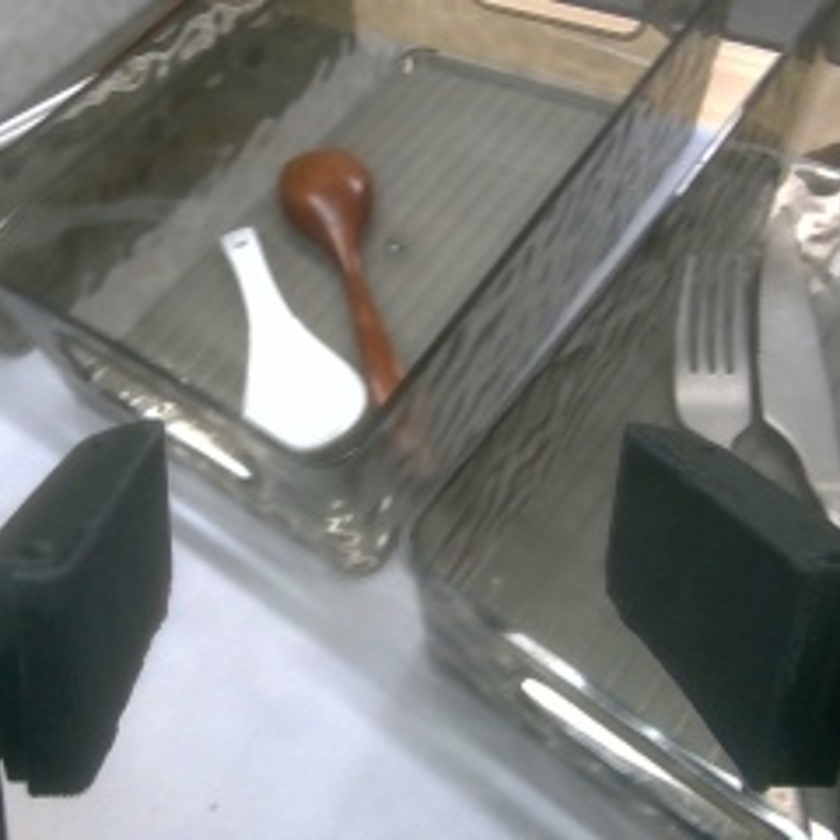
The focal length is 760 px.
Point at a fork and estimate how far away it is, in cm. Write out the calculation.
Pixel: (712, 337)
Edges: (675, 353), (749, 350)
Size in the image = √((749 − 675)² + (353 − 350)²) = 74 px
Real size ≈ 2.6 cm
Depth = focal length × real size ÷ size in the image = 760 × 2.6 ÷ 74 = 26.7 cm
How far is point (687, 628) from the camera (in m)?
0.086
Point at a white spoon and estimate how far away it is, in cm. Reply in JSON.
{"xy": [302, 386], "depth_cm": 27.4}
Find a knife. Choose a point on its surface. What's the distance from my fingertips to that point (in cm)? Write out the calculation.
Where the fingertips would meet: at (380, 479), depth ≈ 11.2 cm
Knife: at (789, 344), depth ≈ 26.5 cm
Ahead = object depth − fingertip depth = 26.5 − 11.2 = 15.3 cm
Right of the fingertips ≈ 15.6 cm
Down from the fingertips ≈ -3.6 cm
Straight-line distance = √(ahead² + right² + down²) = √(15.3² + 15.6² + (-3.6)²) = 22.1 cm
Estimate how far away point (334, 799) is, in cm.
21.3
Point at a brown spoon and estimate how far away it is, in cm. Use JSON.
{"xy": [323, 176], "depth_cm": 32.7}
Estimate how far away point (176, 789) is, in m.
0.221
